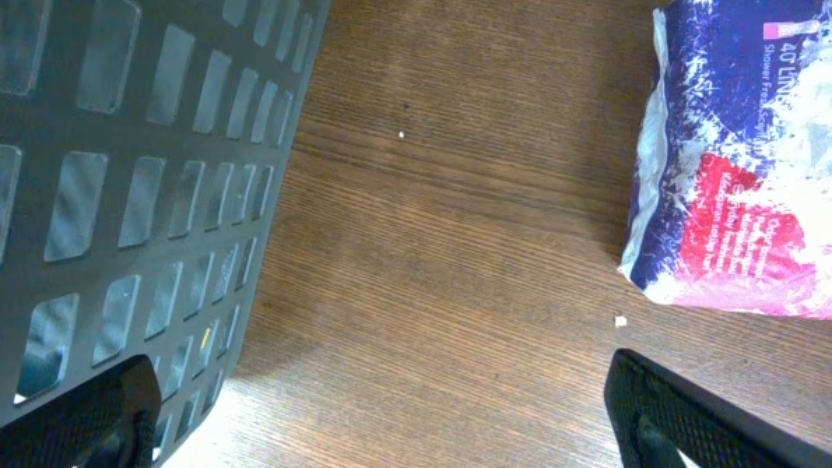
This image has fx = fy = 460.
<question>Must the end effector translate rightward to align with the blue-and-red package at (741, 148)? Format: JSON</question>
<answer>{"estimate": true}</answer>
<question>Tell me how much farther the gripper must advance to line up with the blue-and-red package at (741, 148). (Unit: inches) Format: JSON</question>
<answer>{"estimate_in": 3.7}</answer>
